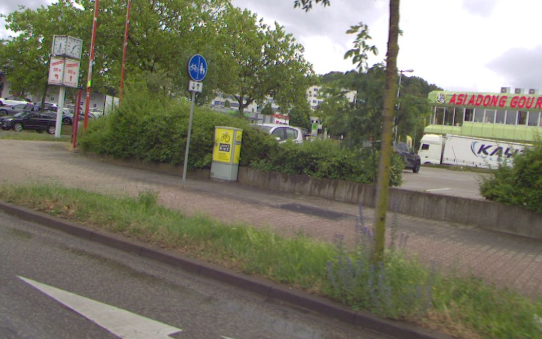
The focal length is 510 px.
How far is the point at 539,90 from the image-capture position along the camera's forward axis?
5097 centimetres

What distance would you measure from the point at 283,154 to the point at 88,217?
6611mm

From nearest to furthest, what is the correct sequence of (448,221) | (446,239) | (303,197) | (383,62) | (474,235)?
1. (383,62)
2. (446,239)
3. (474,235)
4. (448,221)
5. (303,197)

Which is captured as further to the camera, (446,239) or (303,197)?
(303,197)

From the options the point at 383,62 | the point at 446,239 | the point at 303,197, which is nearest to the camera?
the point at 383,62

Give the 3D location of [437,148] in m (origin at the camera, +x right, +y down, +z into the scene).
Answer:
(17.30, -2.13, 51.37)

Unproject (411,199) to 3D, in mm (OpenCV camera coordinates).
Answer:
(3196, 648, 11336)

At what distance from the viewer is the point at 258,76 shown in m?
45.3

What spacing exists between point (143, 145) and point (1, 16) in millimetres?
32411

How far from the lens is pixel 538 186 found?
982 centimetres

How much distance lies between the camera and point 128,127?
16.2 metres

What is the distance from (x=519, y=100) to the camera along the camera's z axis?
5066 centimetres

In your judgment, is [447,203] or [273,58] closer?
[447,203]

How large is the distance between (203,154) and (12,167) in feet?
15.4

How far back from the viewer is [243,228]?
23.7ft

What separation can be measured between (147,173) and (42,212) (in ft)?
21.1

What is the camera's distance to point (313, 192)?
12815mm

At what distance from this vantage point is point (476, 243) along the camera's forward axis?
8.81 meters

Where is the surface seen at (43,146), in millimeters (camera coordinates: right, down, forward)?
(-8805, -905, 20430)

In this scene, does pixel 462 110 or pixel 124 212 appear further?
pixel 462 110

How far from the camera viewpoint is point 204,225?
7406 millimetres

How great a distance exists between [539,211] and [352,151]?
5.92m

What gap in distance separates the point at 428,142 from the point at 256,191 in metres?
42.8
